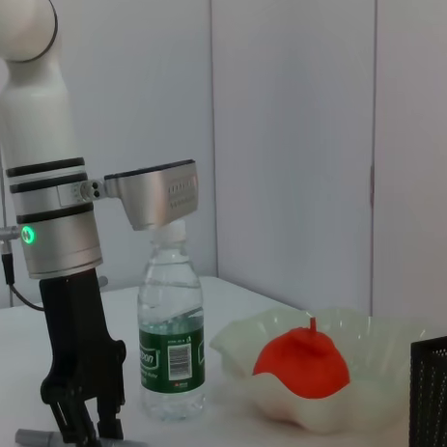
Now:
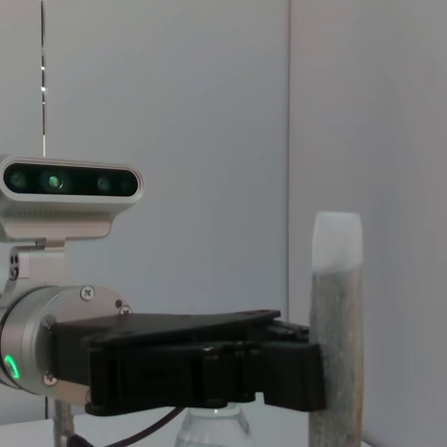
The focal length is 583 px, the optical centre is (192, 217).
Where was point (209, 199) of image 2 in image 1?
[144, 110]
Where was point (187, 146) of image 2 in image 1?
[122, 61]
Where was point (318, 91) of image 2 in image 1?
[236, 8]
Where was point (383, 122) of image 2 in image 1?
[291, 35]
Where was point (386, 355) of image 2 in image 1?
[295, 230]
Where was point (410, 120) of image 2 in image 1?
[312, 33]
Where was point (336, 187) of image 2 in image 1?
[254, 95]
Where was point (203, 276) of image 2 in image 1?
hidden
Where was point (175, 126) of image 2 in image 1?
[109, 43]
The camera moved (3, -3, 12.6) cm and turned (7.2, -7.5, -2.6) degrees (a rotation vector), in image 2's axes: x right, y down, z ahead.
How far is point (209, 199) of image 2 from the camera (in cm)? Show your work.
Match in image 1: (144, 110)
Lens distortion: small
Corrected for the turn = (144, 110) rotated by (-7.2, 7.5, 2.6) degrees = (224, 184)
Parallax in x = 224 − 209 = 15 px
Pixels from centre = 224 − 192 = 32 px
Depth = (focal length × move right − pixels from centre × move ahead) / parallax = (583 × 3 − 32 × 12.6) / 15 = (1749 − 403.2) / 15 = 1345.8 / 15 = 89.7 cm
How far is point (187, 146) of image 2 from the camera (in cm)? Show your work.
Match in image 1: (122, 61)
Lens distortion: small
Corrected for the turn = (122, 61) rotated by (-7.2, 7.5, 2.6) degrees = (205, 137)
Parallax in x = 205 − 187 = 18 px
Pixels from centre = 205 − 192 = 13 px
Depth = (focal length × move right − pixels from centre × move ahead) / parallax = (583 × 3 − 13 × 12.6) / 18 = (1749 − 163.8) / 18 = 1585.2 / 18 = 88.1 cm
